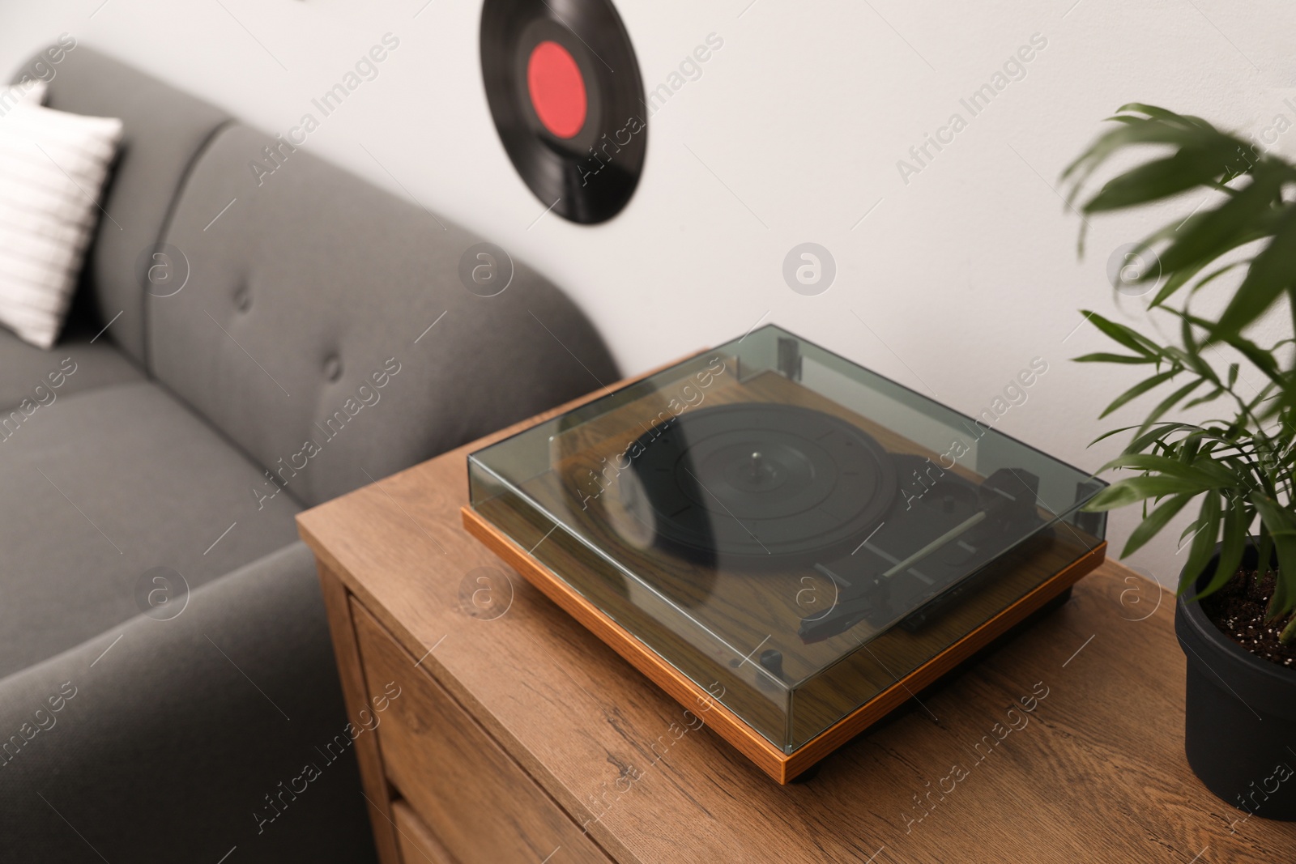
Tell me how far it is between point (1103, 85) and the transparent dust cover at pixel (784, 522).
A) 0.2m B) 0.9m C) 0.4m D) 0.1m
C
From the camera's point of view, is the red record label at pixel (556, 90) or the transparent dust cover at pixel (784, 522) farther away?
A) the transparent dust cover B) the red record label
B
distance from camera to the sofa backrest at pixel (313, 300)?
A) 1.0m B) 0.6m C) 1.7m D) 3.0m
C
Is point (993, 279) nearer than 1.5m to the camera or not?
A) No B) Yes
B
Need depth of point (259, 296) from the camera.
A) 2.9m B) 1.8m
B
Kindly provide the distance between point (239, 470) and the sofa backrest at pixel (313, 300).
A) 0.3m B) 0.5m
A
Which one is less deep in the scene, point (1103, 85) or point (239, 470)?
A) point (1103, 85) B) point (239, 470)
A
